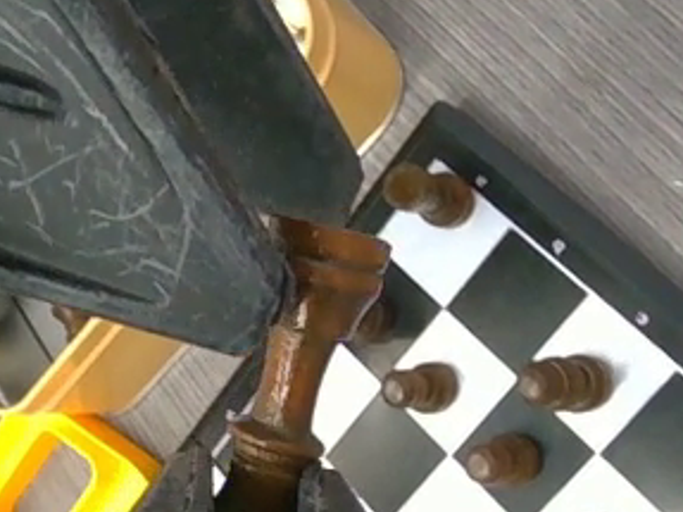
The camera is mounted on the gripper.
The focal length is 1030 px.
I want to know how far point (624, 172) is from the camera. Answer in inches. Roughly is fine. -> About 12 in from the camera.
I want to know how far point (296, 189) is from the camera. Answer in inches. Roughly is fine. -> About 7 in from the camera.
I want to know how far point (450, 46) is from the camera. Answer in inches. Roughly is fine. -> About 14 in from the camera.
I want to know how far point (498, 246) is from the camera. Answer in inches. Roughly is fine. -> About 12 in from the camera.
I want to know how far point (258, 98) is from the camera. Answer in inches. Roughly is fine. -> About 7 in from the camera.
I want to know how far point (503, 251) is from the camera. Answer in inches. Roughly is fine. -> About 12 in from the camera.
